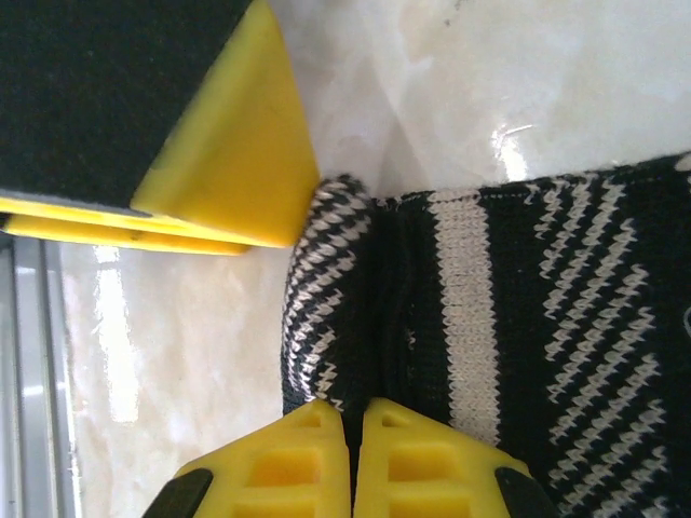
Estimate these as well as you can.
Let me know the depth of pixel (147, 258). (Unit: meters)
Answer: About 0.161 m.
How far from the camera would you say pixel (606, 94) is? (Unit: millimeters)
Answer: Depth: 89 mm.
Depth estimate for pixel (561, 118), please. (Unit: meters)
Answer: It's roughly 0.093 m from the lens.
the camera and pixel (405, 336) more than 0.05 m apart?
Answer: Yep.
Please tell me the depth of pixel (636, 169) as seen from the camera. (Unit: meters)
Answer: Around 0.081 m.
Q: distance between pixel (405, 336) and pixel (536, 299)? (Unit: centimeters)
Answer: Just about 2.9 cm.
